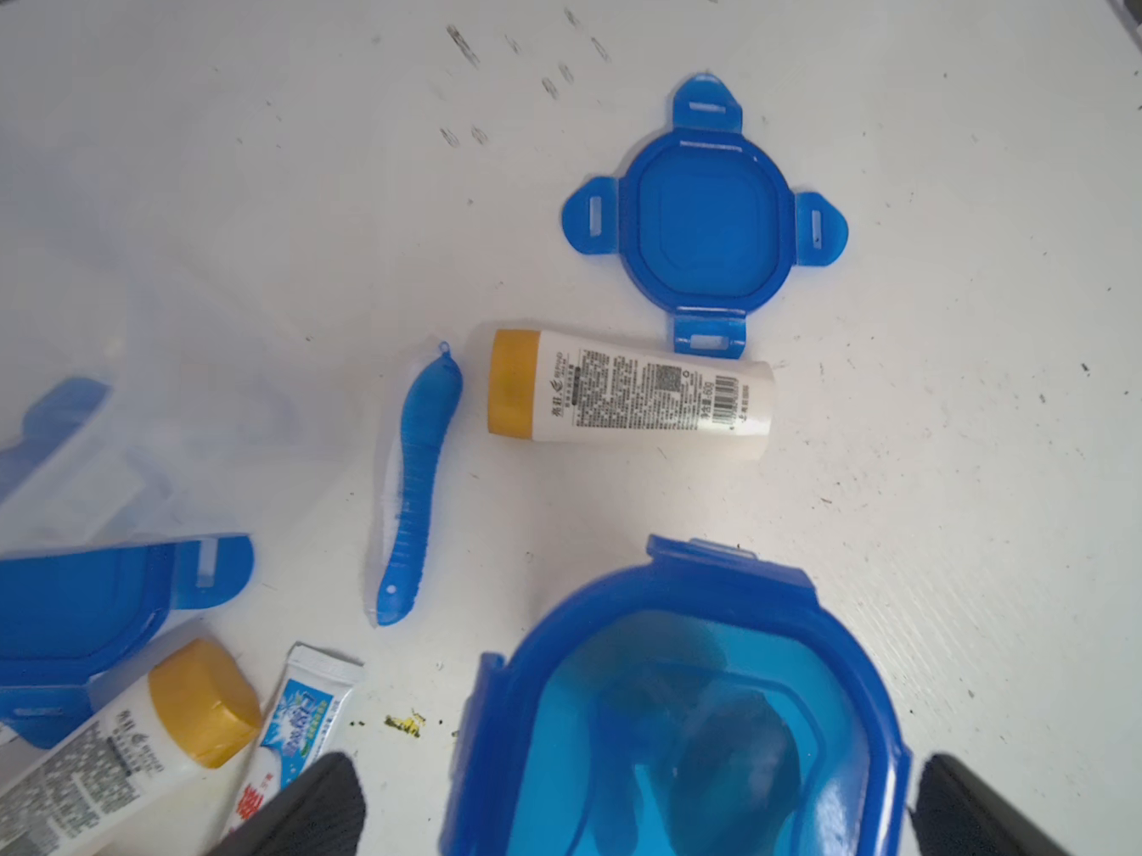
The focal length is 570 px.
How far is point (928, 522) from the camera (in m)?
0.268
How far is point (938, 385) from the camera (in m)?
0.275
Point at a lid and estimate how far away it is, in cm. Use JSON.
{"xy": [711, 229], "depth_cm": 25.8}
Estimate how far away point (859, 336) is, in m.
0.272
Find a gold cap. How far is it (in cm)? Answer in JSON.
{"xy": [207, 706], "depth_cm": 20.2}
